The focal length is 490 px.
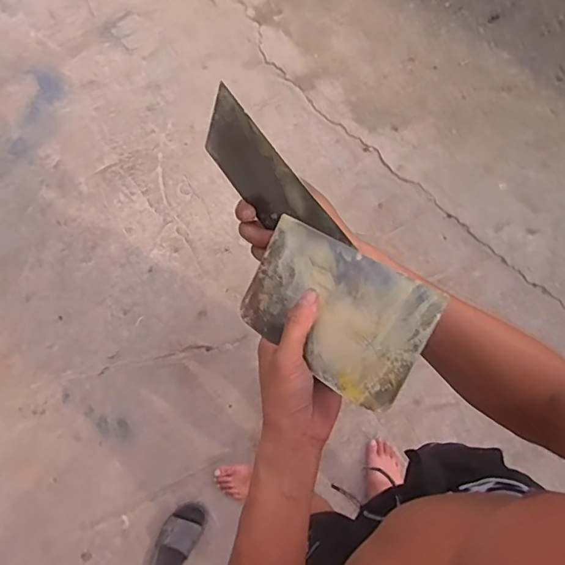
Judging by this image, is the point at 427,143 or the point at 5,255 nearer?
the point at 5,255

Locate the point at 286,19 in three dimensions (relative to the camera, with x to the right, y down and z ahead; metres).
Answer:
(0.017, -1.107, 2.054)

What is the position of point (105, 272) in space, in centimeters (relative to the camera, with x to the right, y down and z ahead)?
(-59.1, -3.4, 163.2)

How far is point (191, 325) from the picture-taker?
5.086 feet

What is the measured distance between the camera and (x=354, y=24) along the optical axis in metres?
2.05

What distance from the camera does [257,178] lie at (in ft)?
1.48

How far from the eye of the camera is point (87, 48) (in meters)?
2.00

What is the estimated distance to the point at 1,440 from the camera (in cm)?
146.0

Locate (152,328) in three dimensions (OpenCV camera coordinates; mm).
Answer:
(-414, 147, 1558)

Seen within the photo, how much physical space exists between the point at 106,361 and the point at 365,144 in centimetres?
119.9

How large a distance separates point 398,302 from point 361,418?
44.68 inches

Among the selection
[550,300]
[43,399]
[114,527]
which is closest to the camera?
[114,527]

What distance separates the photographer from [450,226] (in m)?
1.72

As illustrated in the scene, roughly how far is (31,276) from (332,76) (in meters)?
1.36

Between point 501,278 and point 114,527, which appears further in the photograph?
point 501,278

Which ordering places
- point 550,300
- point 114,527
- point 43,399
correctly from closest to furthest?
point 114,527 → point 43,399 → point 550,300

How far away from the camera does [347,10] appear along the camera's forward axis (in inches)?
81.76

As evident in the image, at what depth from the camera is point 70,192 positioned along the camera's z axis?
175.8cm

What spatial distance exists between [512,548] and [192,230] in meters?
1.49

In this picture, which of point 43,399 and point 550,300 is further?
point 550,300

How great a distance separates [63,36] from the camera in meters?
2.02

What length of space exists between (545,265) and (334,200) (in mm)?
756

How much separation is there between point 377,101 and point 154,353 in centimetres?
126.7
